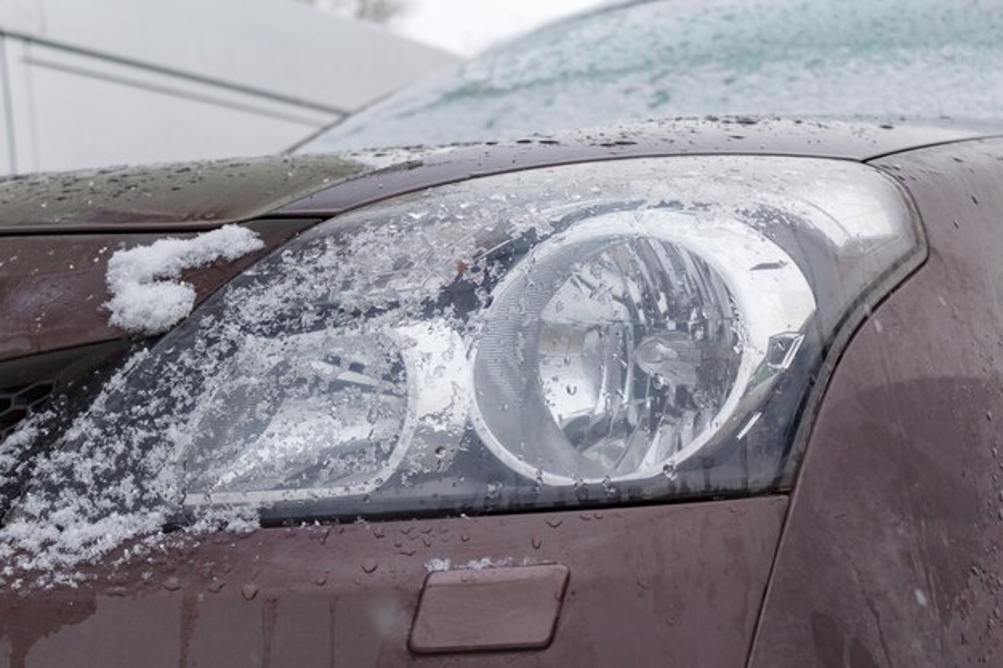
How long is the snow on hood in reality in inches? 3.9 inches
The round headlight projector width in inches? 8.3 inches
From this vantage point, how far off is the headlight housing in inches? 46.1 inches
